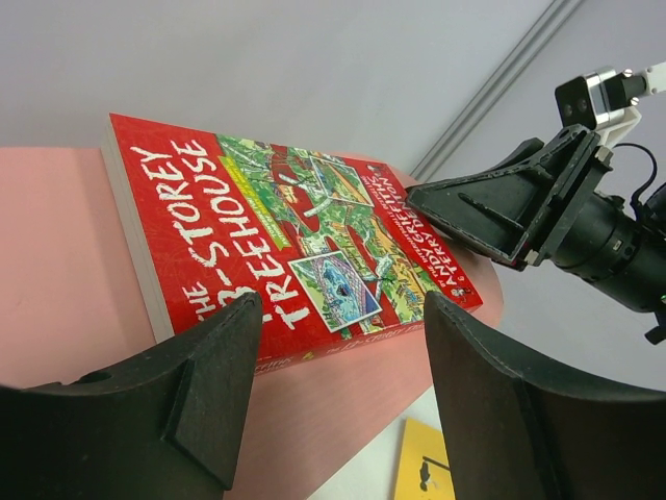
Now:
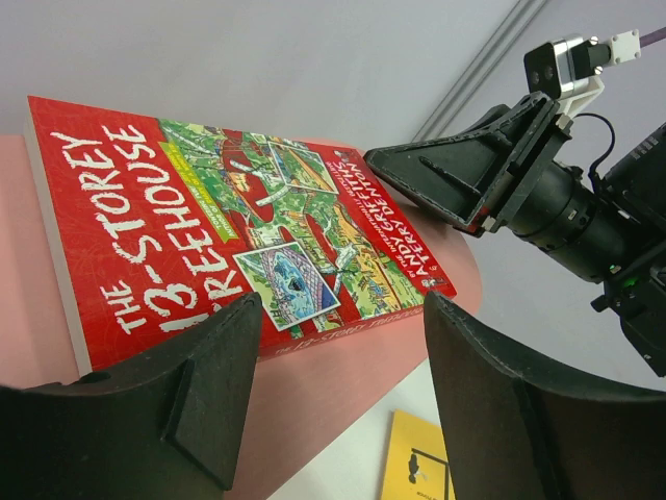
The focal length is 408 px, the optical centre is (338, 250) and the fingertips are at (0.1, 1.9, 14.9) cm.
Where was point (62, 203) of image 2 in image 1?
[145, 211]
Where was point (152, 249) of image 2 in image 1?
[221, 254]
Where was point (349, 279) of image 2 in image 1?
[388, 287]
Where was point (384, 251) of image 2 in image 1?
[417, 261]
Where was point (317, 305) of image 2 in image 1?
[362, 310]
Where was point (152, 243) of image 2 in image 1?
[220, 249]
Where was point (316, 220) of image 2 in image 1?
[356, 231]
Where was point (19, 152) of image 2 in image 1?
[98, 163]
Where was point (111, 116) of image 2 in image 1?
[177, 131]
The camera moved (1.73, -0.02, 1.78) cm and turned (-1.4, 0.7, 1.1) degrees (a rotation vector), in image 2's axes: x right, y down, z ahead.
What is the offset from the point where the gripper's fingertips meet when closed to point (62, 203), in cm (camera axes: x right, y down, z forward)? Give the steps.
Same point in image 1: (145, 211)
Lens distortion: small
With the camera's turn undone = (145, 211) rotated by (1.4, -0.7, -1.1) degrees = (138, 204)
Disparity in x = 138 - 62 = 76 px
Pixels from centre = 138 - 338 = -200 px
Depth = (focal length * move right - pixels from centre * move ahead) / disparity = (408 * 1.73 - (-200) * 1.78) / 76 = (705.84 - (-356)) / 76 = 1061.84 / 76 = 14.0 cm
Right of the camera = (x - centre x) * depth / focal length = (62 - 338) * 14.0 / 408 = -9.5 cm
Down from the camera = (y - centre y) * depth / focal length = (203 - 250) * 14.0 / 408 = -1.6 cm
Offset = (right, down, depth) - fingertips = (-9.5, -1.6, 14.0) - (0.1, 1.9, 14.9) = (-9.6, -3.5, -0.9) cm
Between the fingers? no
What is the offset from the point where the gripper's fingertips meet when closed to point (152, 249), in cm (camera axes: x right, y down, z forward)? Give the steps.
Same point in image 1: (221, 254)
Lens distortion: small
With the camera's turn undone = (221, 254) rotated by (1.4, -0.7, -1.1) degrees = (216, 246)
Disparity in x = 216 - 152 = 64 px
Pixels from centre = 216 - 338 = -122 px
Depth = (focal length * move right - pixels from centre * move ahead) / disparity = (408 * 1.73 - (-122) * 1.78) / 64 = (705.84 - (-217.16)) / 64 = 923 / 64 = 14.4 cm
Right of the camera = (x - centre x) * depth / focal length = (152 - 338) * 14.4 / 408 = -6.6 cm
Down from the camera = (y - centre y) * depth / focal length = (249 - 250) * 14.4 / 408 = 0.0 cm
Offset = (right, down, depth) - fingertips = (-6.6, 0.0, 14.4) - (0.1, 1.9, 14.9) = (-6.7, -1.9, -0.5) cm
Between the fingers? no
